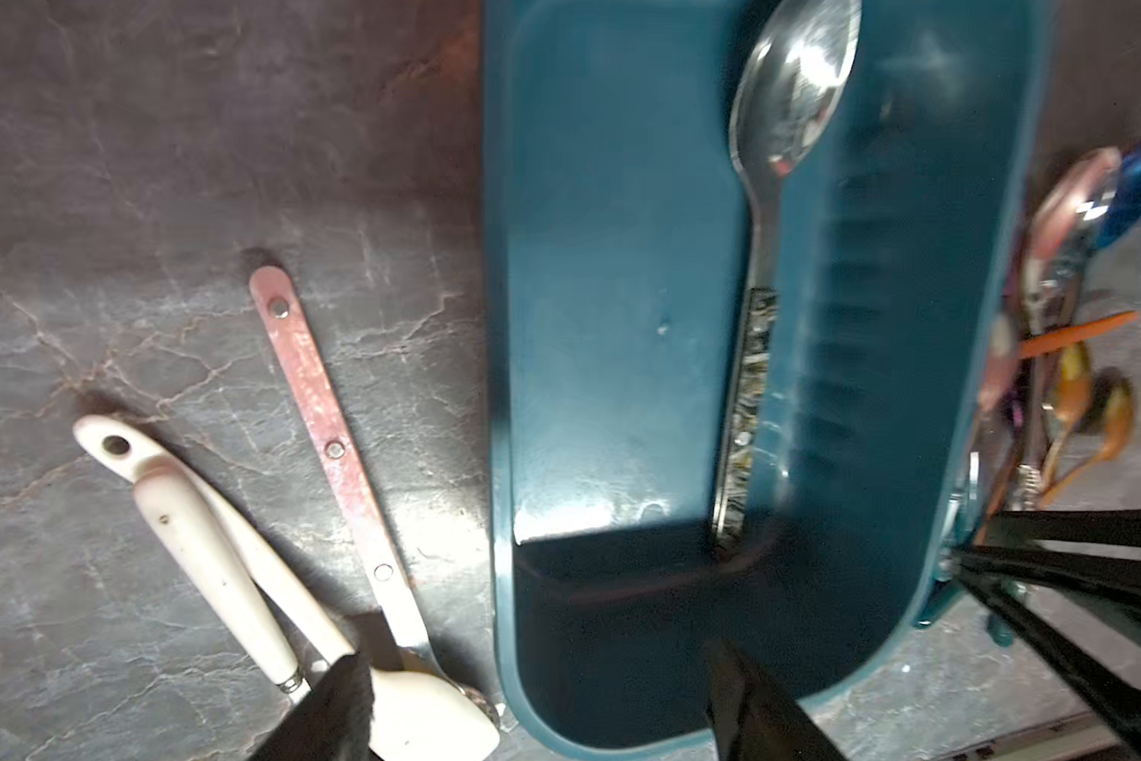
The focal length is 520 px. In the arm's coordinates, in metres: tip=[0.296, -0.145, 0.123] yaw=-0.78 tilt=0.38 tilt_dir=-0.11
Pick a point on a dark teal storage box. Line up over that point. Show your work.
Dark teal storage box: at (623, 21)
Going straight down, the gripper lands at: (459, 460)
Offset right in the image: about 0.059 m
Offset up in the image: about 0.141 m
Image right, in the arm's axes = (cos(yaw), sin(yaw)) = (cos(-0.78), sin(-0.78)) = (0.711, -0.703)
Image up, in the arm's axes = (-sin(yaw), cos(yaw)) = (0.703, 0.711)
Move = offset right * image right + offset up * image up = 0.059 * (0.711, -0.703) + 0.141 * (0.703, 0.711) = (0.141, 0.059) m
Goal = tip + move = (0.296, -0.145) + (0.141, 0.059) = (0.437, -0.086) m
Length of the move = sqrt(0.141^2 + 0.059^2) = 0.153 m
Lined up to begin with (within 0.02 m)? 0.153 >= 0.02, so no
